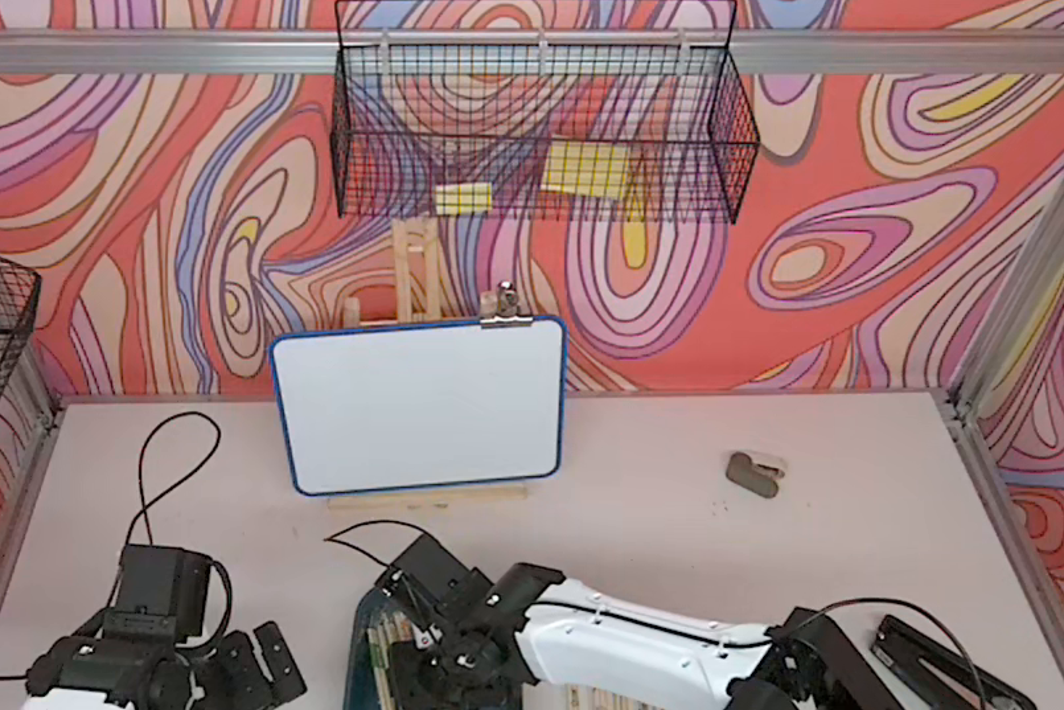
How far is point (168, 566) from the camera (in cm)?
66.6
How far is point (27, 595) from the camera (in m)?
1.068
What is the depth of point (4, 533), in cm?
115.8
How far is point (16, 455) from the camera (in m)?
1.222
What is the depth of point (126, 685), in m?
0.580
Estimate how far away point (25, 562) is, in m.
1.077
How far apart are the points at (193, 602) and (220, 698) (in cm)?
8.9
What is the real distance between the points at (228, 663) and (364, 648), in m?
0.219
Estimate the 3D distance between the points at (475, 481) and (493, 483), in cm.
2.8
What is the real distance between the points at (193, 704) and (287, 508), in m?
0.412
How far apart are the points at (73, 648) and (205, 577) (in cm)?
11.9
